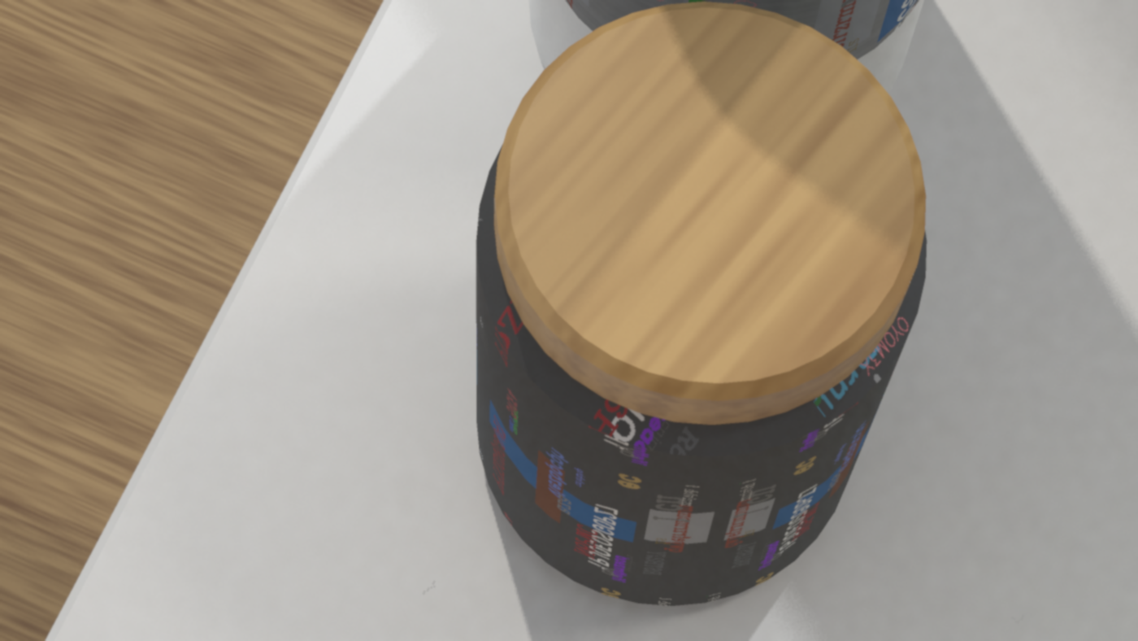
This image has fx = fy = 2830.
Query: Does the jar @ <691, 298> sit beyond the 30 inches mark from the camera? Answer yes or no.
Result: no
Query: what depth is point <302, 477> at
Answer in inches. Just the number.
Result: 20.6
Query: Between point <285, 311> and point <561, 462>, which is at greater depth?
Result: point <285, 311>
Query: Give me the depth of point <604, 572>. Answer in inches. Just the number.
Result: 19.6
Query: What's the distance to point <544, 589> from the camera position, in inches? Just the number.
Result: 20.3
